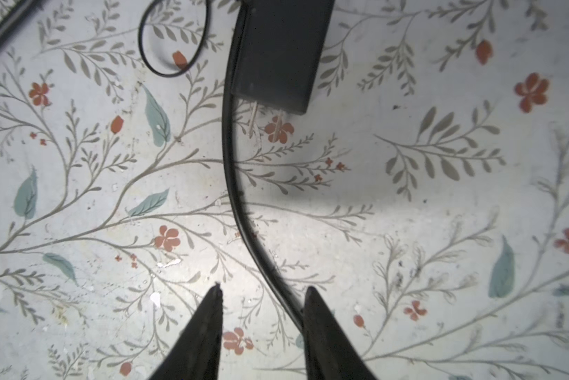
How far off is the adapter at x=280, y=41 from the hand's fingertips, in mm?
101

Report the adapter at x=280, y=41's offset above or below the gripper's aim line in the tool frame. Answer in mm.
87 up

